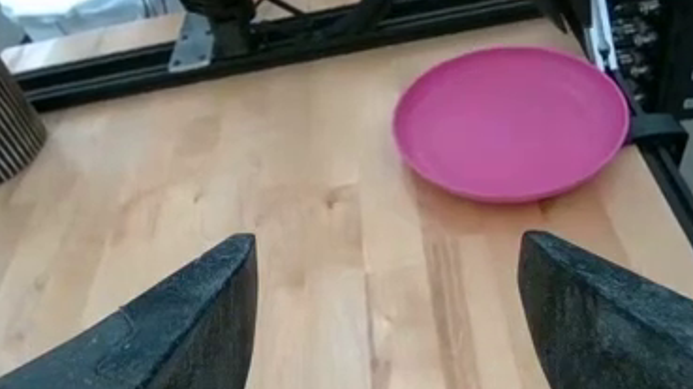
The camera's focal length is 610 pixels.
| magenta plate pixel | (513, 123) |
